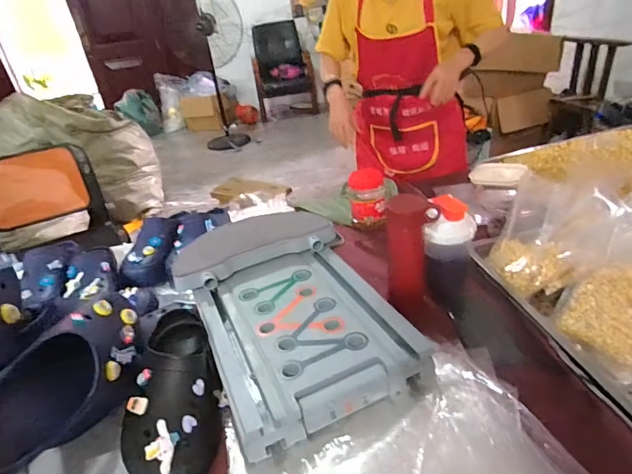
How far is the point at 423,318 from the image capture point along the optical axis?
77.0cm

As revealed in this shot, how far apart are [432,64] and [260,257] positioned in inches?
31.72

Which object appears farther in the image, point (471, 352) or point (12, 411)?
point (471, 352)

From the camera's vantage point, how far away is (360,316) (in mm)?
701

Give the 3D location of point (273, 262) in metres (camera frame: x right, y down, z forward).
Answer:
(-0.090, 0.054, 0.887)

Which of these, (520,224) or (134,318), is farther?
(520,224)

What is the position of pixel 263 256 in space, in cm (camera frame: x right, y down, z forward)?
(-11.1, 4.0, 87.6)

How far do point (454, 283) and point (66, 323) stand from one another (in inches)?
26.12

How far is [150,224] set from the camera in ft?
3.45

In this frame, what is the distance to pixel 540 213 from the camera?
0.75m

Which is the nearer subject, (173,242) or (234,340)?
(234,340)

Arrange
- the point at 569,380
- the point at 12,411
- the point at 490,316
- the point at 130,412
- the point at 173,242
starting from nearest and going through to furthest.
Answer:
the point at 12,411, the point at 130,412, the point at 569,380, the point at 490,316, the point at 173,242

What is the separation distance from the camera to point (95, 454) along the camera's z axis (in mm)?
624

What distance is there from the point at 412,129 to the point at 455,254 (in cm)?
70.7

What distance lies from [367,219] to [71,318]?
72.5cm

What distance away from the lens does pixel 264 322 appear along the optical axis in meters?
0.73

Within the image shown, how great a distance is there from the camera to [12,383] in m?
0.49

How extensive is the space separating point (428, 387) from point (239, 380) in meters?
0.28

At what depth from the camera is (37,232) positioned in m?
2.49

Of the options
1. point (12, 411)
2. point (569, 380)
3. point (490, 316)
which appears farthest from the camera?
point (490, 316)

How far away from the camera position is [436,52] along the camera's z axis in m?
1.22

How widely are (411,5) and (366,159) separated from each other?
0.51m

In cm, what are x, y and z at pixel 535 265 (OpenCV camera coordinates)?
(40.3, 5.3, 77.1)
